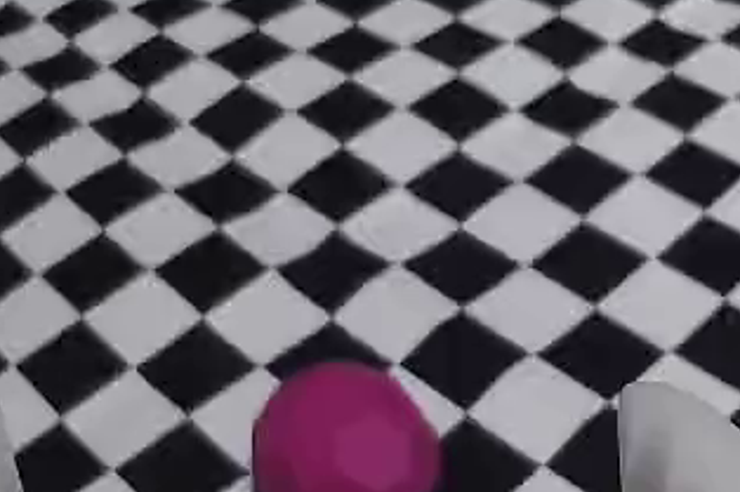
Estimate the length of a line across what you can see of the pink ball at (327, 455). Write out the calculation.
True span ≈ 3.3 cm
Edge pixels: (253, 455), (439, 455)
Span in pixels = 439 − 253 = 186 px
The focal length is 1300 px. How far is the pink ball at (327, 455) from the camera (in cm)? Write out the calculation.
Depth = focal length × true span ÷ span in pixels = 1300 × 3.3 ÷ 186 = 23.1 cm
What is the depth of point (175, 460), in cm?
24.9
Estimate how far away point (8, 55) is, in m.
0.361
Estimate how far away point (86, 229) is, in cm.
30.1
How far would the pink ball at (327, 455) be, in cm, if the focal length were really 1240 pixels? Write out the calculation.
Depth = focal length × true span ÷ span in pixels = 1240 × 3.3 ÷ 186 = 22.0 cm
